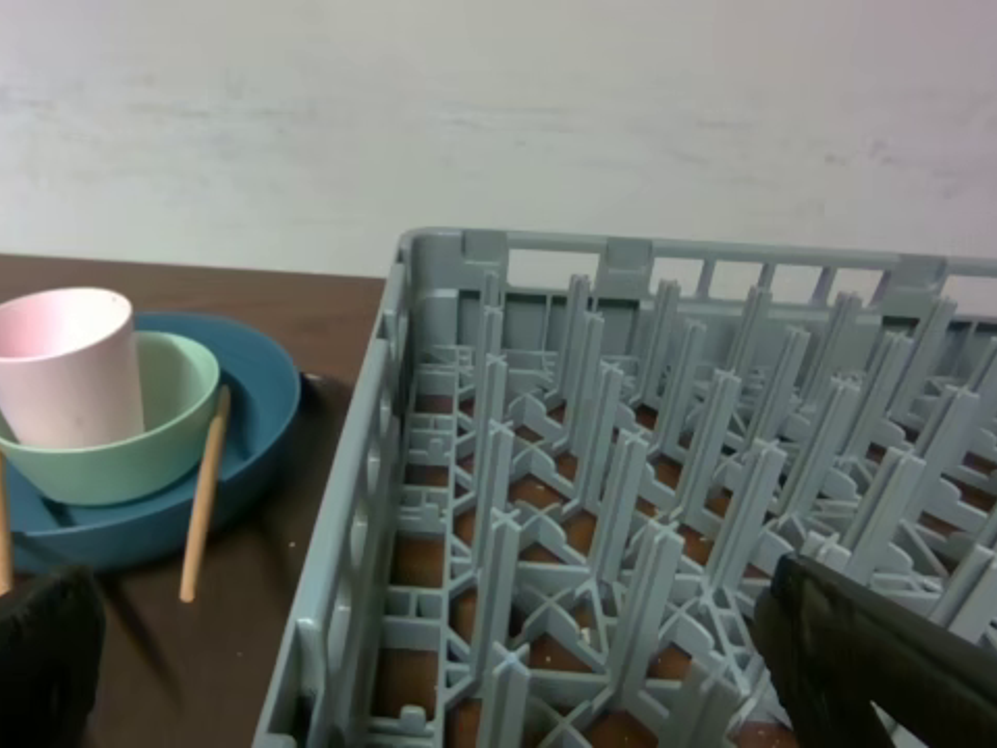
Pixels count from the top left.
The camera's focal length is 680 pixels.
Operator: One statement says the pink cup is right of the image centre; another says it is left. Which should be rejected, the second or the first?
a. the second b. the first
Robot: b. the first
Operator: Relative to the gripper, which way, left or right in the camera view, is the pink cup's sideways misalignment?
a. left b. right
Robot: a. left
